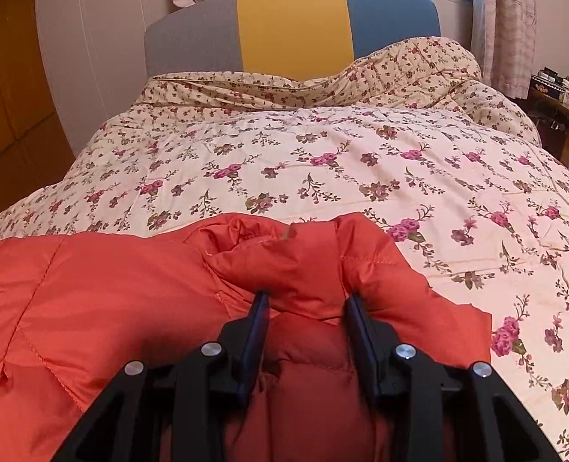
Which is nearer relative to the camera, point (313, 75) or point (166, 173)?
point (166, 173)

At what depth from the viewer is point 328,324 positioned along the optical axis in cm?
11.0

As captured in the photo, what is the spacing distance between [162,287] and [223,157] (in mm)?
214

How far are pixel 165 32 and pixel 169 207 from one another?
929mm

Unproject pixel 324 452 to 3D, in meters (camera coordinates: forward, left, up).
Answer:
(0.061, -0.011, -0.070)

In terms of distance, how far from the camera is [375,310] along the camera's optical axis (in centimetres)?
10.8

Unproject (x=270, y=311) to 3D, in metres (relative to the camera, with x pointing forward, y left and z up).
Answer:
(0.119, 0.007, -0.037)

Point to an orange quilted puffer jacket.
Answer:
[91,294]

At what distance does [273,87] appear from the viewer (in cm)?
74.3

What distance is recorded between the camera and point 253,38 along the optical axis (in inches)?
28.61

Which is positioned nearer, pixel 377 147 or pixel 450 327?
pixel 450 327

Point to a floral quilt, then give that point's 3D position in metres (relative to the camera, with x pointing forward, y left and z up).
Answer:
(348, 165), at (0.257, -0.065, 0.067)

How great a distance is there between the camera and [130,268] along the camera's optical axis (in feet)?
0.395

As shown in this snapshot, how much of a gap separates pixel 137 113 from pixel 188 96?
19.4 centimetres

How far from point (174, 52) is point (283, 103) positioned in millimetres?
482

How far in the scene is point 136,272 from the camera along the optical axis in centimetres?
12.0

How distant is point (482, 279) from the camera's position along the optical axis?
0.140m

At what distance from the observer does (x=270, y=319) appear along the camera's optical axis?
117 mm

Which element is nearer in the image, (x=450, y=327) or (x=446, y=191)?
(x=450, y=327)
